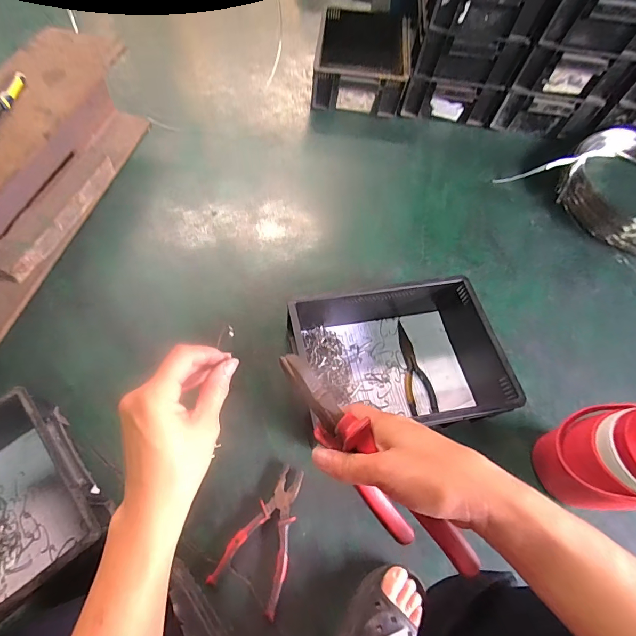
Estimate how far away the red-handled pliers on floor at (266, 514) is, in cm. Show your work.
Edge pixels: (286, 464), (213, 586)
Actual size ≈ 21.7 cm
Apparent size = √((286 - 213)² + (586 - 464)²) = 142 px
Focal length ≈ 380 px
Depth = focal length × actual size / apparent size = 380 × 21.7 / 142 = 58.1 cm
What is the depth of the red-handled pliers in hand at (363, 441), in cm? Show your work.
Edge pixels: (284, 354), (469, 577)
Actual size ≈ 21.3 cm
Apparent size = √((469 - 284)² + (577 - 354)²) = 290 px
Depth = focal length × actual size / apparent size = 380 × 21.3 / 290 = 27.9 cm
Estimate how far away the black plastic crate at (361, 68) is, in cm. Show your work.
Edge pixels: (360, 11), (360, 113)
Actual size ≈ 29.7 cm
Apparent size = 113 - 11 = 102 px
Depth = focal length × actual size / apparent size = 380 × 29.7 / 102 = 110.6 cm
